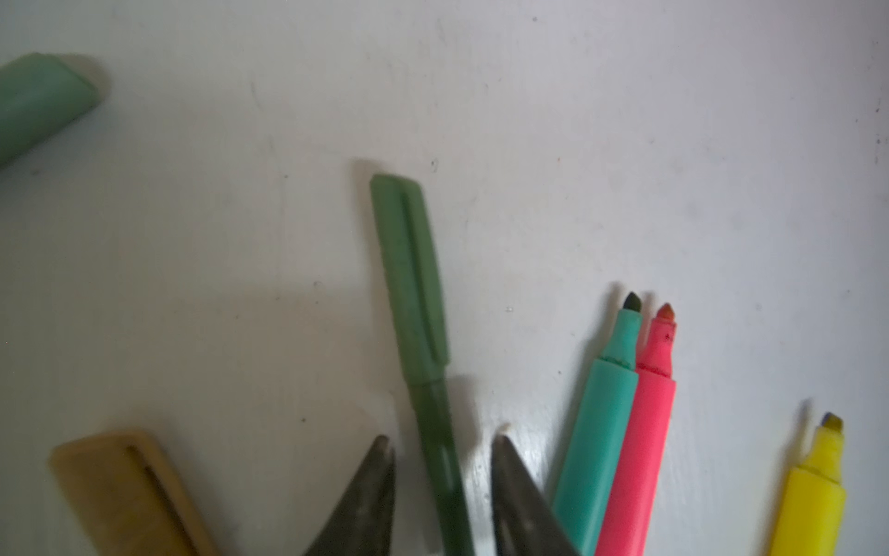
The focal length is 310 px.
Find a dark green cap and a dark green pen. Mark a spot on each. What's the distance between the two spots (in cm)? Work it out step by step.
Dark green cap: pixel (410, 274), depth ≈ 9.5 cm
Dark green pen: pixel (436, 448), depth ≈ 9.6 cm
Difference in the image plane ≈ 5.1 cm
Depth difference = 9.6 - 9.5 = 0.1 cm
Total distance = sqrt(difference in the image plane^2 + depth difference^2) = sqrt(5.1^2 + 0.1^2) = 5.1 cm
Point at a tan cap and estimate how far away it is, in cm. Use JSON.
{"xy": [124, 485], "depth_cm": 7.6}
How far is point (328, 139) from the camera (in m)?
0.097
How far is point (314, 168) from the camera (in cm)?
9.5
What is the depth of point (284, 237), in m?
0.092
